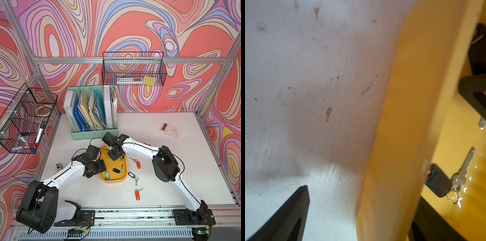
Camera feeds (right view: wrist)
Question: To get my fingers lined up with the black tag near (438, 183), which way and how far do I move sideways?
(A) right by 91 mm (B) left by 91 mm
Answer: A

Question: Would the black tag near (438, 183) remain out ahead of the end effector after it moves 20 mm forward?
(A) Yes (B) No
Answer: A

